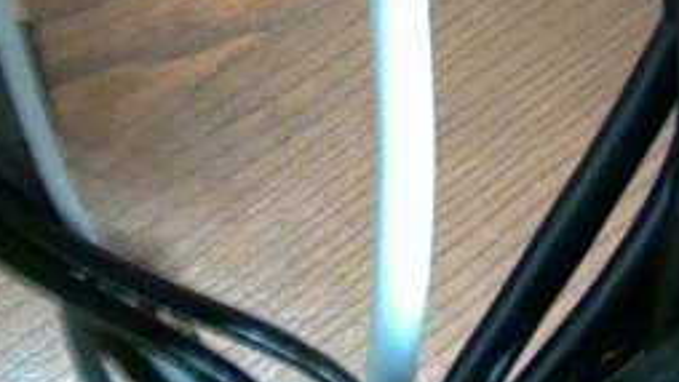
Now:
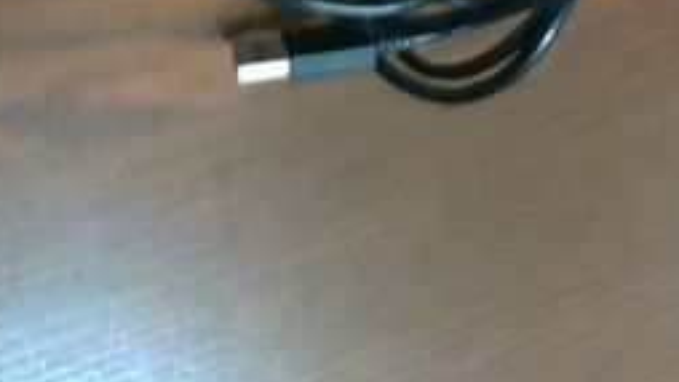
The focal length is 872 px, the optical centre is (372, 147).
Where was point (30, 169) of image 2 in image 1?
out of view
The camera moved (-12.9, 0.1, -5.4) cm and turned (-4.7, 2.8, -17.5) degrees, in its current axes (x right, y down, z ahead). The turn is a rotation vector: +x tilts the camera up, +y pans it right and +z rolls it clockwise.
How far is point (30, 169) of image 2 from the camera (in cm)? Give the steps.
Same point in image 1: out of view, so can't triangulate
Depth by eye ≈ 20.2 cm
